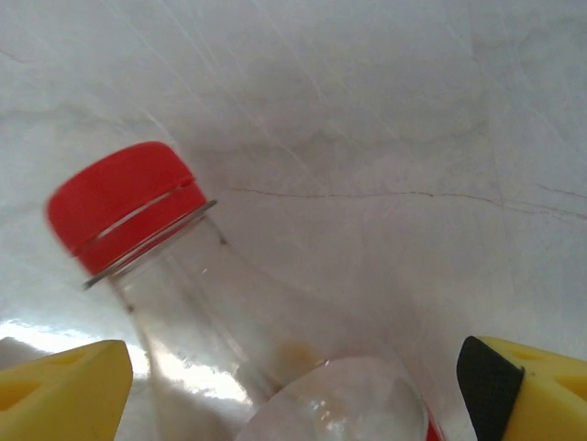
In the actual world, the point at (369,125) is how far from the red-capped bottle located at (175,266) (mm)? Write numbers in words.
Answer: seventy-two millimetres
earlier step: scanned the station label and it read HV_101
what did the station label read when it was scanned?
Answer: HV_101
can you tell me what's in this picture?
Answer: a clear bottle with a red cap is lying on a pale, marble-like surface, with yellow and black gripper fingers at the lower edges.
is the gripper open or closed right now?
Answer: it's open, with its fingers spread apart.
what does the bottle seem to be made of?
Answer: clear plastic
